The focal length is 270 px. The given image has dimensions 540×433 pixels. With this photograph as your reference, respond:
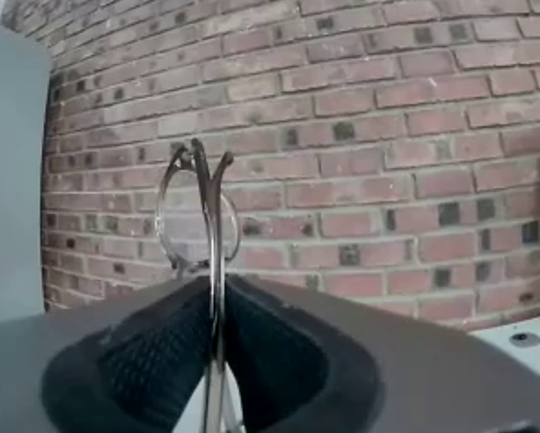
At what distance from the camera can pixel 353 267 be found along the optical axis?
54.0 centimetres

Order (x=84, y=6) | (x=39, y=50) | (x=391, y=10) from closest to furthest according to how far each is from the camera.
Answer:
(x=391, y=10)
(x=39, y=50)
(x=84, y=6)

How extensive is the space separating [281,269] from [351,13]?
54.8cm

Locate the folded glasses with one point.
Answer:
(197, 231)

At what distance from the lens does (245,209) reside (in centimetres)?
57.0

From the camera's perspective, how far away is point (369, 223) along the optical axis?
525 mm

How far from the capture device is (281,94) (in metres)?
0.529

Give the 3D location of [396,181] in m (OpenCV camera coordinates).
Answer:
(0.238, -0.057, 0.507)

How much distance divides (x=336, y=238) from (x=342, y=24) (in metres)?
0.434

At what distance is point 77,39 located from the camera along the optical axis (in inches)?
24.45

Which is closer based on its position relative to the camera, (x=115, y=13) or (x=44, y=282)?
(x=115, y=13)

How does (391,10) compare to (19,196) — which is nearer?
(391,10)

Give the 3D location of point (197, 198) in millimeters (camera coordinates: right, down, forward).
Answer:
(-155, -37, 588)

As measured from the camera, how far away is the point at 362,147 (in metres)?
0.512

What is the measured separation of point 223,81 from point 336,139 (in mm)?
276

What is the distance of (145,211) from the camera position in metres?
0.620

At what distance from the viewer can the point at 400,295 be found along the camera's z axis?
527 millimetres

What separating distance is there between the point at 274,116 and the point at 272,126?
0.023 meters
